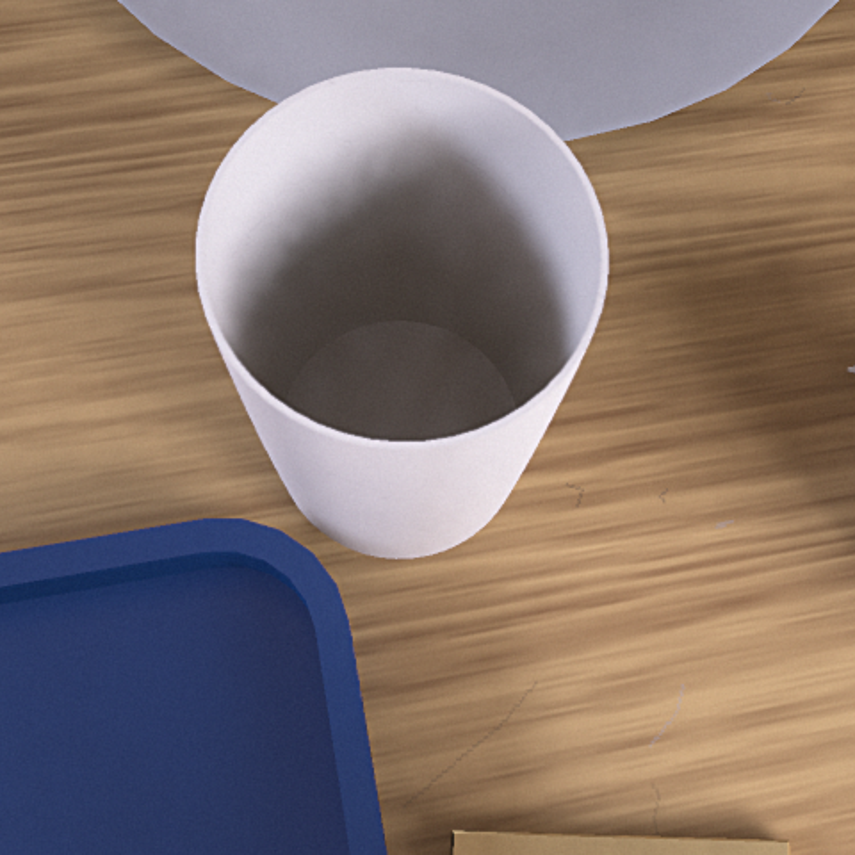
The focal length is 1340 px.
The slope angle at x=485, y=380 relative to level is 0°.
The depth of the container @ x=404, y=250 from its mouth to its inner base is 5 inches.
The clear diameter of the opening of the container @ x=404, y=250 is 3 inches.
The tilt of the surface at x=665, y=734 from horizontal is 0°.
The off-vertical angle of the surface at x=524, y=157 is 1°.
